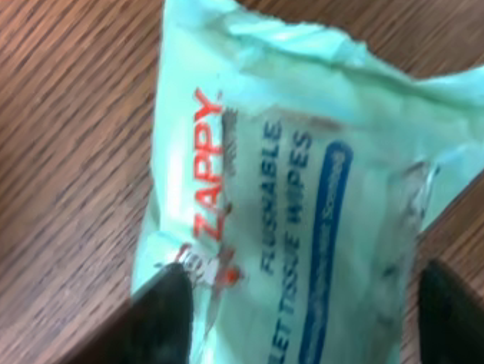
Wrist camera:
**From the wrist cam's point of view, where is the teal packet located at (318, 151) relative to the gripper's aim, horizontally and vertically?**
right: 0.003 m, then up: 0.032 m

